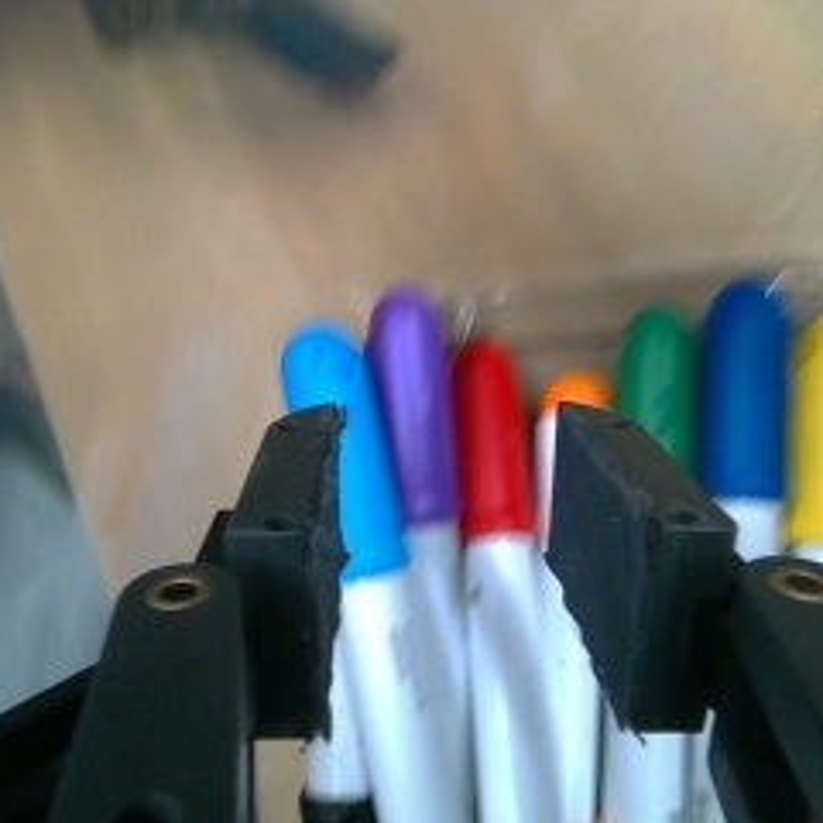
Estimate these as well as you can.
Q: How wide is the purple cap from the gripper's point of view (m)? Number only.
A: 0.013
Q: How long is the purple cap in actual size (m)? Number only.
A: 0.049
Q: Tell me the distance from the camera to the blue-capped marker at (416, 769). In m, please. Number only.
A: 0.136
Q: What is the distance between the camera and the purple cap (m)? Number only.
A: 0.151
